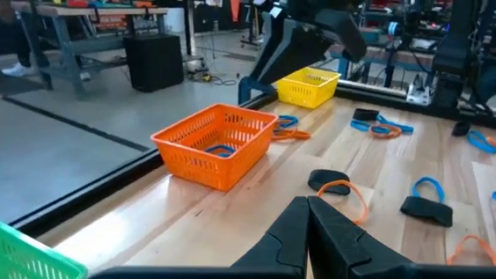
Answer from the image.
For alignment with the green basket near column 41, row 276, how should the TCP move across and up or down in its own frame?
Left: 18.2 centimetres and down: 9.1 centimetres

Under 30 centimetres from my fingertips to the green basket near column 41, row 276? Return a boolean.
True

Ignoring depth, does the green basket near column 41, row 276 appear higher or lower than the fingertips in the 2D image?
Lower

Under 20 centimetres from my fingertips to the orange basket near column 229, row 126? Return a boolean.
False

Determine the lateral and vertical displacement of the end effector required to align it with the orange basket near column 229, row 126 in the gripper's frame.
Left: 9.8 centimetres and down: 5.0 centimetres

